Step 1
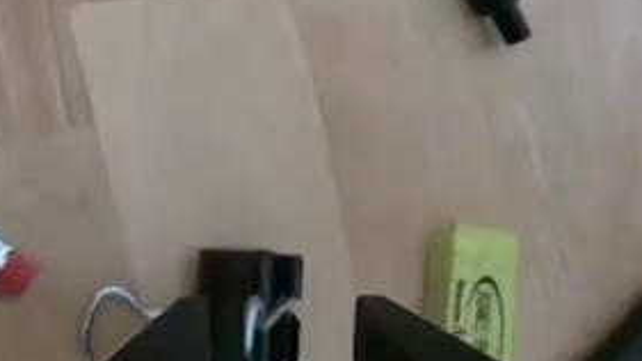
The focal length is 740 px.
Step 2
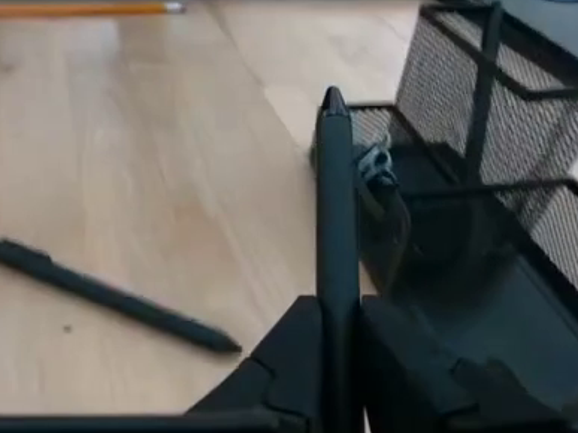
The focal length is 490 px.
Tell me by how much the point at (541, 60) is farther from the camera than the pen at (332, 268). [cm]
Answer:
15.3
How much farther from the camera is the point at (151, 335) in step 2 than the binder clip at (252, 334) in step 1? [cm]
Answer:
7.8
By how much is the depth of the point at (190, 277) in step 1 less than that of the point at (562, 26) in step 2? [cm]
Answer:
311.7
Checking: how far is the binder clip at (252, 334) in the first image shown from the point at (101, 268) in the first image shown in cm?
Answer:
2.9
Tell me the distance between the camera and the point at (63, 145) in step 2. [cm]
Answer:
30.1
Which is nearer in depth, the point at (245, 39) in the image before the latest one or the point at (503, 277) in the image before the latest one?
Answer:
point at (245, 39) in the image before the latest one
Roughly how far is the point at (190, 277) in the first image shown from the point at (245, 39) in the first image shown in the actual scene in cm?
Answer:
4.9
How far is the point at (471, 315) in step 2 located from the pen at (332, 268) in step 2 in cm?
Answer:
16.1
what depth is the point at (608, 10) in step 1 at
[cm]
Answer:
22.5
